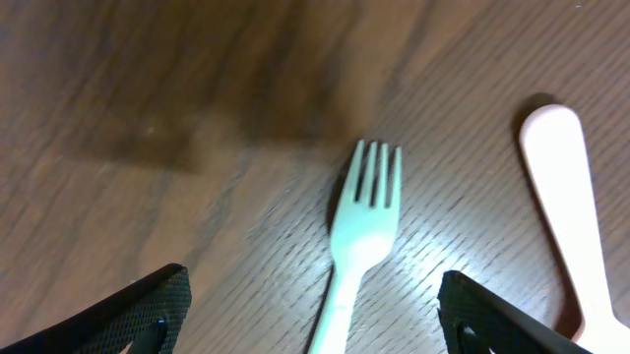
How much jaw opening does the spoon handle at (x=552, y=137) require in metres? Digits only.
0.020
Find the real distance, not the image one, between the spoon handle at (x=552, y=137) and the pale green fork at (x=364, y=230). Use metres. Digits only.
0.082
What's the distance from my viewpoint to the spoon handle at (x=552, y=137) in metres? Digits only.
0.124
